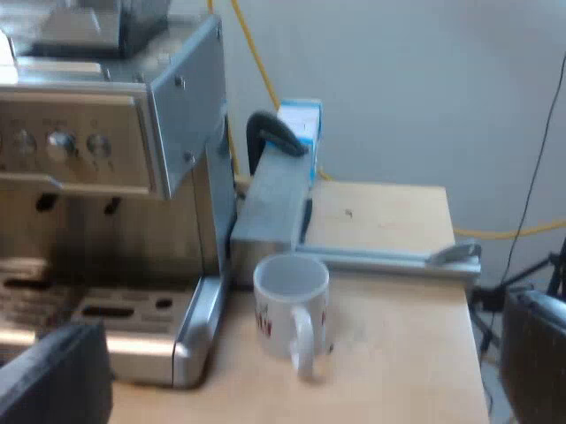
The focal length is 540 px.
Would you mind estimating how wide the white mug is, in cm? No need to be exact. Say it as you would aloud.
Eight centimetres
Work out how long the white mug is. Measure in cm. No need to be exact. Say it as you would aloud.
Thirteen centimetres
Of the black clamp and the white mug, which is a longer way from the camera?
The black clamp
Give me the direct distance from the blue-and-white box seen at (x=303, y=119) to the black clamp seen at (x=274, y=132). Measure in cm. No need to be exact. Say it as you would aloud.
Thirteen centimetres
